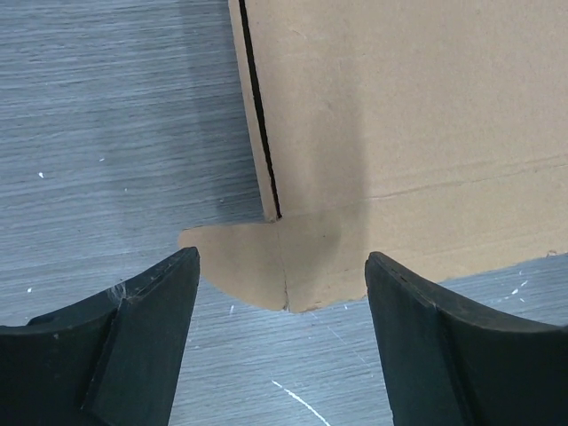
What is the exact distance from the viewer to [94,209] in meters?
0.212

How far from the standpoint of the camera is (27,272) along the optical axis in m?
0.213

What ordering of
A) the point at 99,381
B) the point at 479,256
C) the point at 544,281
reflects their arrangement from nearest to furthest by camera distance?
the point at 99,381 < the point at 479,256 < the point at 544,281

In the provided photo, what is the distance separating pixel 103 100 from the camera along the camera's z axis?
20.2 centimetres

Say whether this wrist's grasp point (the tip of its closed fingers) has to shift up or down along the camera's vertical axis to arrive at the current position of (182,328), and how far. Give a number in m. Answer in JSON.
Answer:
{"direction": "down", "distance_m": 0.025}

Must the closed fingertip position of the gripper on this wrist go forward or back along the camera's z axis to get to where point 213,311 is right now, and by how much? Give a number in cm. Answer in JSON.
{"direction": "forward", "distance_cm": 8.1}

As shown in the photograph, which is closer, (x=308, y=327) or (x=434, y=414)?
(x=434, y=414)

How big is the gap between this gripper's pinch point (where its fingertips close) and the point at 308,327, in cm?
11.0

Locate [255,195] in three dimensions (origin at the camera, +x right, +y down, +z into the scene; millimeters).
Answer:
(-19, -12, 221)

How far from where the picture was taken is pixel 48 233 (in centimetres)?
21.1

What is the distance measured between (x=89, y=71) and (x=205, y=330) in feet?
0.572

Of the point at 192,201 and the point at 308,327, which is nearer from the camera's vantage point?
the point at 192,201

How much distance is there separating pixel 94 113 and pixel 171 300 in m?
0.145

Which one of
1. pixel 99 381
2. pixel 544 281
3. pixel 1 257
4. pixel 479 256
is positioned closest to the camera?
pixel 99 381

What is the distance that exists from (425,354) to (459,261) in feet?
0.369

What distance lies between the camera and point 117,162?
20.9cm

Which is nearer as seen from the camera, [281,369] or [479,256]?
[479,256]

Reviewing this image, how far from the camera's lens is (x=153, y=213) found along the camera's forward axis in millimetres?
216

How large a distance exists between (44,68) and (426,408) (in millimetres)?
243

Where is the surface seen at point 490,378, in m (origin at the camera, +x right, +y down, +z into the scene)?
(0.036, 0.029, 0.060)

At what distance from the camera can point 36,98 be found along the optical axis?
0.649ft

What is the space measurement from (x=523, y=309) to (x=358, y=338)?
12.7 centimetres

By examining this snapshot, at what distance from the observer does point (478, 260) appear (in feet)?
0.609

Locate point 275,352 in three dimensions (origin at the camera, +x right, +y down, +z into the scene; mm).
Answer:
(-6, 96, 240)

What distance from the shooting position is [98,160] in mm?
207

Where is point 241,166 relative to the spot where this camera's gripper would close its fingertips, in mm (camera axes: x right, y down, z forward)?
(-24, -47, 68)
